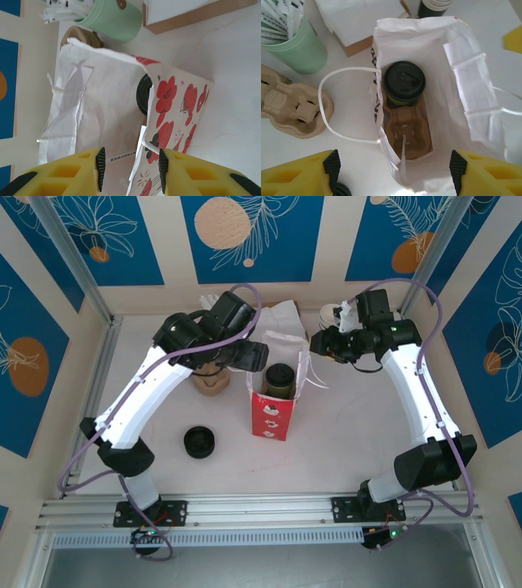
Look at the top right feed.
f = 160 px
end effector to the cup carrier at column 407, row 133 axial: 269 millimetres
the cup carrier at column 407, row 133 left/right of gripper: right
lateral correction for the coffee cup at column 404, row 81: right by 23 millimetres
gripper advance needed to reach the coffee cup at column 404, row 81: 238 millimetres
